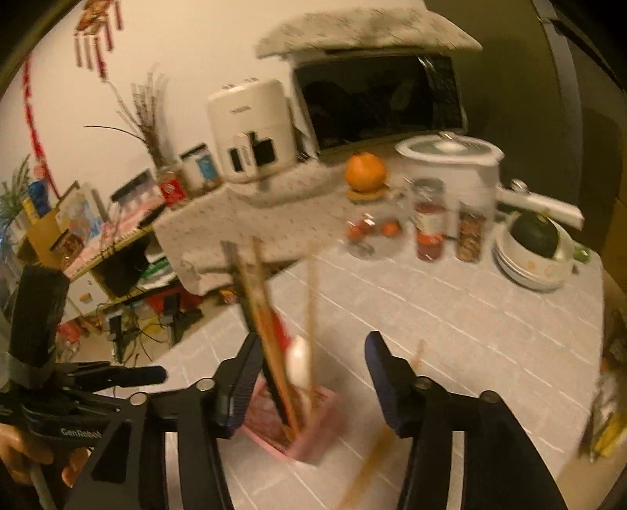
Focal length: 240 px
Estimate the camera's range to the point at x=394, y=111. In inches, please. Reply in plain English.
The distance from the camera to the point at x=394, y=111 is 19.2 inches.
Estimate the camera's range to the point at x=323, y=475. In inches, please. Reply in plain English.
The distance from the camera to the point at x=323, y=475 is 8.2 inches.
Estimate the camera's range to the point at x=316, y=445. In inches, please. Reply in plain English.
The distance from the camera to the point at x=316, y=445 is 9.4 inches.
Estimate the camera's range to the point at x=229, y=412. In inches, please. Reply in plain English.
The distance from the camera to the point at x=229, y=412 is 2.6 inches.
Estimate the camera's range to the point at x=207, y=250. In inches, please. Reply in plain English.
The distance from the camera to the point at x=207, y=250 is 28.7 inches.
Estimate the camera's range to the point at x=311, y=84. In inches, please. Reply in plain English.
The distance from the camera to the point at x=311, y=84 is 17.2 inches.
